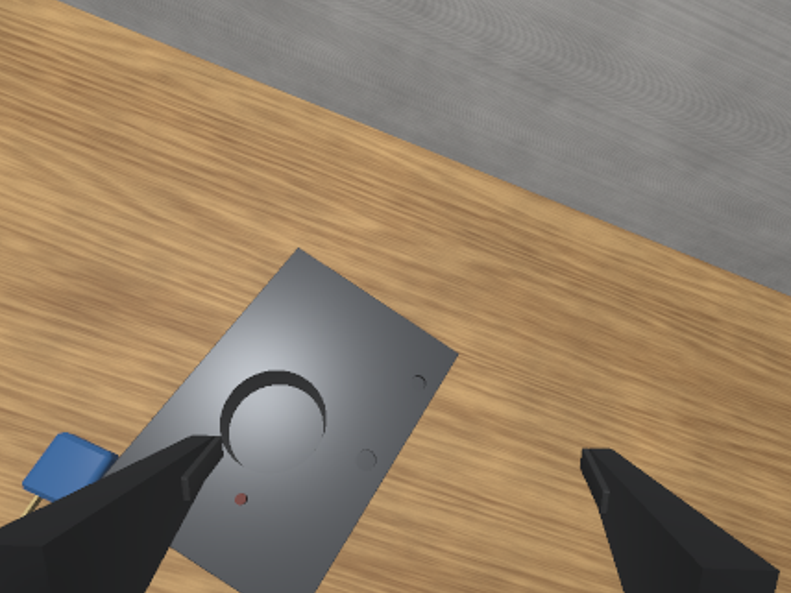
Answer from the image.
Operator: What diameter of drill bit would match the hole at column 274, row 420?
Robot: roughly 5.3 centimetres
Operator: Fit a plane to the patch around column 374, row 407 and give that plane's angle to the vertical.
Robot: roughly 90°
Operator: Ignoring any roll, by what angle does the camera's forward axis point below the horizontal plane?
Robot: roughly 67°
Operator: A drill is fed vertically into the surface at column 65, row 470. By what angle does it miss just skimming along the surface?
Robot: roughly 90°
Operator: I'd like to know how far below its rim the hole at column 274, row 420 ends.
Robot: roughly 3.9 centimetres
